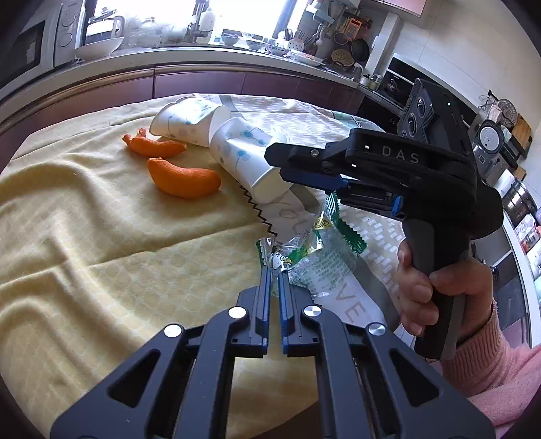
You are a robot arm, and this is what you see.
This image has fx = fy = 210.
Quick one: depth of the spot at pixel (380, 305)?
Approximately 0.154 metres.
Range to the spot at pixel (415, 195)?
Approximately 0.106 metres.
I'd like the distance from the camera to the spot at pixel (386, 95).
Approximately 1.234 metres.
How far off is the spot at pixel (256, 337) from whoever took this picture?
Approximately 0.068 metres.
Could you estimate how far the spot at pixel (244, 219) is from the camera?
Approximately 0.176 metres.
